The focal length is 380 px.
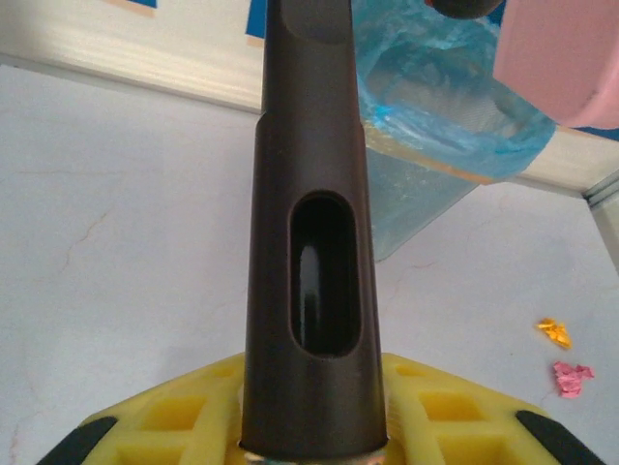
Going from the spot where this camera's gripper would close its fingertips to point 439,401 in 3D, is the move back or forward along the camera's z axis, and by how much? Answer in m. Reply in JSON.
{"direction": "back", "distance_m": 0.022}

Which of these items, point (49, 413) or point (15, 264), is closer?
point (49, 413)

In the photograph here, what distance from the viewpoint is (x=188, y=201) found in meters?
0.535

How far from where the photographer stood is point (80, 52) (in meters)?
0.582

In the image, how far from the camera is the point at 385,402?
0.233 ft

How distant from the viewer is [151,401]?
2.78 inches

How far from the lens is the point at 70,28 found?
551 mm

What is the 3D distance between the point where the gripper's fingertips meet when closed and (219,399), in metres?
0.030

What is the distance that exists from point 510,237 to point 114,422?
29.15 inches

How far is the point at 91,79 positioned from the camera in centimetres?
59.5

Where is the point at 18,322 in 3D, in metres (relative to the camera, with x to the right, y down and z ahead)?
(-0.311, 0.096, 0.401)

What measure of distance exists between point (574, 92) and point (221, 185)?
44.7cm

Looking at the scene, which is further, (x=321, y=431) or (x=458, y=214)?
(x=458, y=214)

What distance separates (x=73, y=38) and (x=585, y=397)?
0.934 meters

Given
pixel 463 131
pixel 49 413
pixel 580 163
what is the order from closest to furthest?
pixel 463 131, pixel 49 413, pixel 580 163

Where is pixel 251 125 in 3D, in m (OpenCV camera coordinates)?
(-0.098, -0.180, 0.644)

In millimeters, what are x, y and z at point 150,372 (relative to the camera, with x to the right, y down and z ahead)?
(-175, 154, 414)

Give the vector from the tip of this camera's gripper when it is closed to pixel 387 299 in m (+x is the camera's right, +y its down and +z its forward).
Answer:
(0.110, 0.063, 0.455)

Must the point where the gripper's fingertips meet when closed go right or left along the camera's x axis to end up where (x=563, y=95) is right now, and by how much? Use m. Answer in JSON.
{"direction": "right", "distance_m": 0.153}

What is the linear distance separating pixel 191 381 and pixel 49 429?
39.9 cm

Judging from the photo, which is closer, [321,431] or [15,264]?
[321,431]

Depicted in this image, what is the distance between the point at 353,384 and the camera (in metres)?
0.064

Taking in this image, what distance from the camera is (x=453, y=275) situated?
1.985ft

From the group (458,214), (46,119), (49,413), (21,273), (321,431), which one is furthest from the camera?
(458,214)

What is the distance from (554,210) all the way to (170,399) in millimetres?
875

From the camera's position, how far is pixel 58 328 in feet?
1.342

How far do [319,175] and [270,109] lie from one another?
0.019 meters
